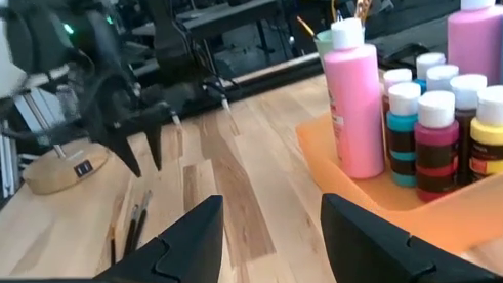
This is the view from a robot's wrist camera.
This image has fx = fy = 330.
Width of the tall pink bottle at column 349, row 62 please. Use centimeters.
About 4.3cm.
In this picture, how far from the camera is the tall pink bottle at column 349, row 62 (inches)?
About 11.9in.
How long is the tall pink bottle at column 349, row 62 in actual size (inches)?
About 6.5in.
